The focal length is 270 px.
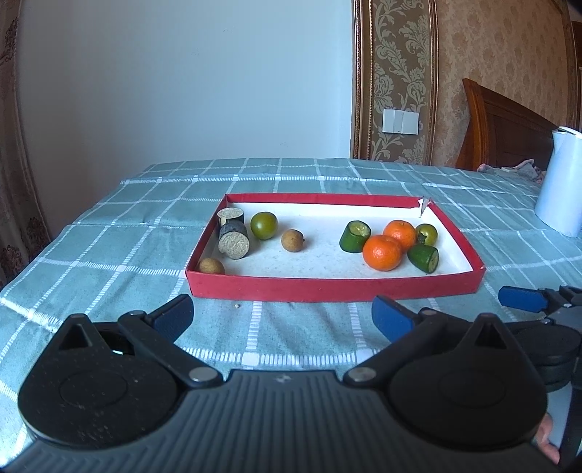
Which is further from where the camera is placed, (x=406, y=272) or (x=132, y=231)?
(x=132, y=231)

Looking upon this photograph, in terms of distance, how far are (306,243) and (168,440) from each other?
0.301 meters

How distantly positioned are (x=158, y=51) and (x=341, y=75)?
623 mm

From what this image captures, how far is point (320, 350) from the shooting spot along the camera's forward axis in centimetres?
19.9

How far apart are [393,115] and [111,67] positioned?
99.0cm

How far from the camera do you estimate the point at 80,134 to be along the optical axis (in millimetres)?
698

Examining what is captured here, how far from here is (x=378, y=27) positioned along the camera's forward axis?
69.4 centimetres

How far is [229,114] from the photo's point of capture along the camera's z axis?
81.4 centimetres

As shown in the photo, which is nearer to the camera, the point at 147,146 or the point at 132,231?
the point at 132,231

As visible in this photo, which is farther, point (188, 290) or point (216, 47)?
point (216, 47)

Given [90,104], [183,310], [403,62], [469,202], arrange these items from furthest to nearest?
[403,62] > [90,104] > [469,202] > [183,310]

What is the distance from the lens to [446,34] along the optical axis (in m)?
0.782

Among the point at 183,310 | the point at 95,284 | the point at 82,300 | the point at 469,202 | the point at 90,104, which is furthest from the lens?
the point at 90,104

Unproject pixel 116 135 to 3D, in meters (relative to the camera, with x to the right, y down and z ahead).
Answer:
(-0.559, -0.319, 0.744)

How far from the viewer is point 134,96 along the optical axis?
70.6 centimetres

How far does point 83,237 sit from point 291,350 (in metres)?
0.368

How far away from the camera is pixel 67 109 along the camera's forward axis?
0.638 m

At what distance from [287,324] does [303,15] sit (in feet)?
3.025

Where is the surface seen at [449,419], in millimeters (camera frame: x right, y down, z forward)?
(35, 39, 38)

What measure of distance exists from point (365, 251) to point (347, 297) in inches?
2.58

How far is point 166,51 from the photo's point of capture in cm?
66.3

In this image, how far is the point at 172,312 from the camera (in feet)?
0.359

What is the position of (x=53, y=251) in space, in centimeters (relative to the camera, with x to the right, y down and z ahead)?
(-36.4, 3.3, 31.4)
